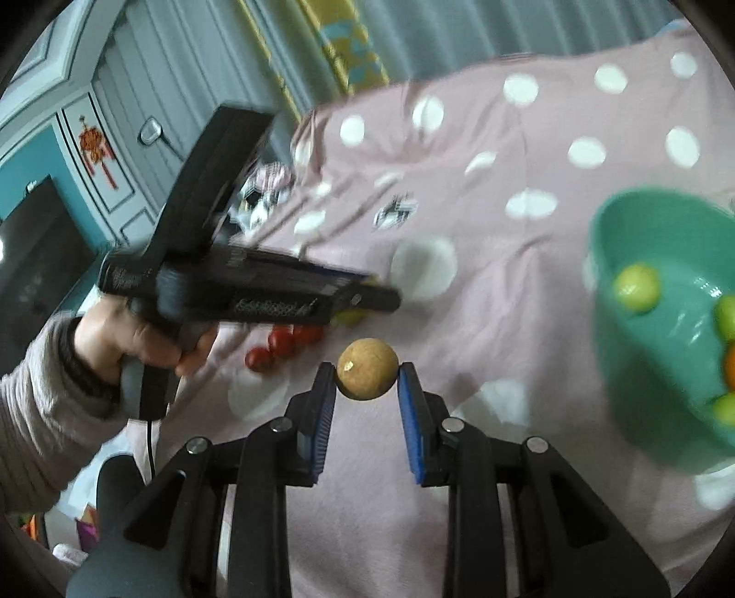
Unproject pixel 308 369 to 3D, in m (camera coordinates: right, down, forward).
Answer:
(-0.054, 0.062, 0.242)

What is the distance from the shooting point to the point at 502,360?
15.0 centimetres

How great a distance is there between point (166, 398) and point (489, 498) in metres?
0.196

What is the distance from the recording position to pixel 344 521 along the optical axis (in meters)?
0.125

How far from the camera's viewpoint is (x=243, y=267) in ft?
0.432

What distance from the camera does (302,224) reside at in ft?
1.702

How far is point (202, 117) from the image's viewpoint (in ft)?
3.657

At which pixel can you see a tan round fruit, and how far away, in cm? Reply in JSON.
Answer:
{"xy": [366, 375], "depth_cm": 10.7}

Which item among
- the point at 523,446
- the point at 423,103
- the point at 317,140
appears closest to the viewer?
the point at 523,446

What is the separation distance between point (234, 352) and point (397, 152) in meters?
0.511

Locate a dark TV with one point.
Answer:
(32, 248)

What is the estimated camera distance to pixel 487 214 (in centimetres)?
31.7

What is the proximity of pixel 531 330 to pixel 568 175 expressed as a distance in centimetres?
32.1

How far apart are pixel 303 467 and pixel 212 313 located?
73mm

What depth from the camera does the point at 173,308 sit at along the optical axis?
3.86 inches

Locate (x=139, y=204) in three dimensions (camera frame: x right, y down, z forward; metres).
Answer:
(-1.974, -0.822, 1.709)

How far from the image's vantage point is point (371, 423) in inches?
7.00

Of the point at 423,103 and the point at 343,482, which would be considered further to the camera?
the point at 423,103

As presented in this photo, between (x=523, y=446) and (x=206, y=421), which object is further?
(x=206, y=421)
